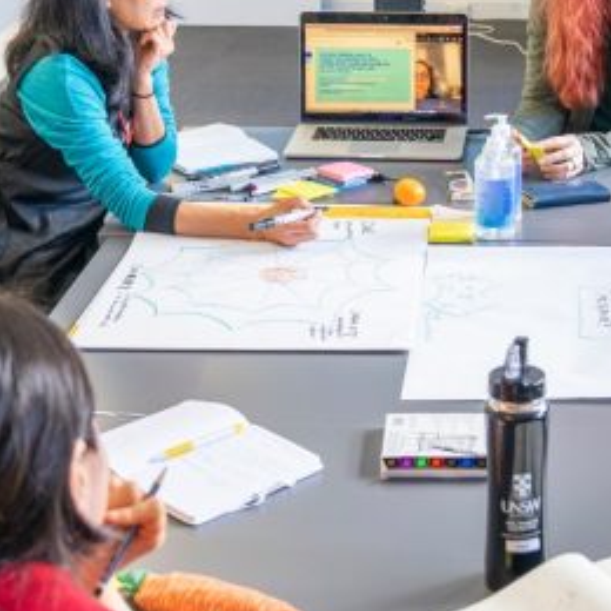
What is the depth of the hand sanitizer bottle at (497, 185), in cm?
259.4
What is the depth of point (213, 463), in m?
1.856
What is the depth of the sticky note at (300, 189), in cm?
282.0
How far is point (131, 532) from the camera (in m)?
1.390
